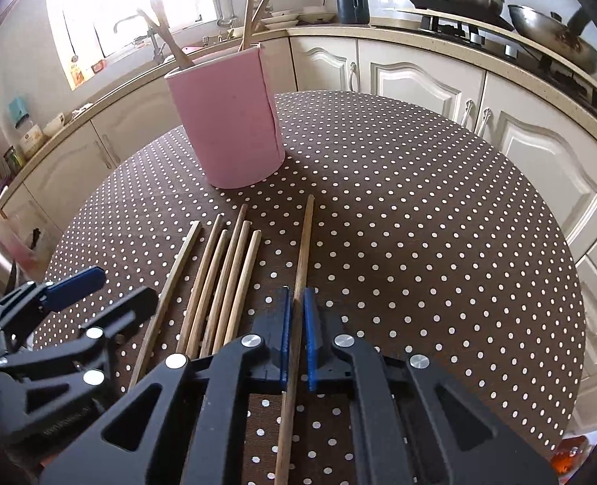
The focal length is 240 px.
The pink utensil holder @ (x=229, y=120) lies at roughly 6.1 in from the camera.
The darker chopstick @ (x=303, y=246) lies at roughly 6.0 in from the camera.
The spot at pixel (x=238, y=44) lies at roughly 26.9 in from the camera.
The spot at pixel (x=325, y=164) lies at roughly 8.0 in from the camera.
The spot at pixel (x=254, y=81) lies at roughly 5.6 in from the camera.
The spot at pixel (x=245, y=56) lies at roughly 4.9 in from the camera.
